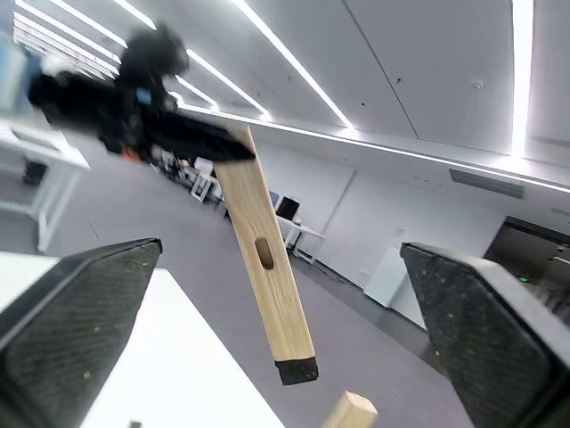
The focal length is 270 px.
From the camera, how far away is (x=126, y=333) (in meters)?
0.074

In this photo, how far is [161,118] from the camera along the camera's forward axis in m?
0.192

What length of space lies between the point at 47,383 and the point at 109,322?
1.9 centimetres

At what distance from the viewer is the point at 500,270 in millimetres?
62

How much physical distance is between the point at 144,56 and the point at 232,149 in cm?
8.9

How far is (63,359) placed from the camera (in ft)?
0.162

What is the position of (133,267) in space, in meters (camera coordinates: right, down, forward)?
(-0.043, 0.011, 0.076)

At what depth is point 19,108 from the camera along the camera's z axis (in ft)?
0.594

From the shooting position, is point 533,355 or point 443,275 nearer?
point 533,355

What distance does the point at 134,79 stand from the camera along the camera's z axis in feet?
0.621

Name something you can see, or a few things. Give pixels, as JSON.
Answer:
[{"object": "separate slotted leg", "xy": [265, 286]}]

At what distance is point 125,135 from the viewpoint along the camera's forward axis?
185 millimetres

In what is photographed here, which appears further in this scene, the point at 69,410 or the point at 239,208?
the point at 239,208

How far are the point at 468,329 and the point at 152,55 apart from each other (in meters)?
0.240

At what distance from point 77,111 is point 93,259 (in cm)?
18.6

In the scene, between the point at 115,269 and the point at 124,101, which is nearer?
the point at 115,269

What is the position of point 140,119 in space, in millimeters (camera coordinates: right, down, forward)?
(-100, -76, 188)

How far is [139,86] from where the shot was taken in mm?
189
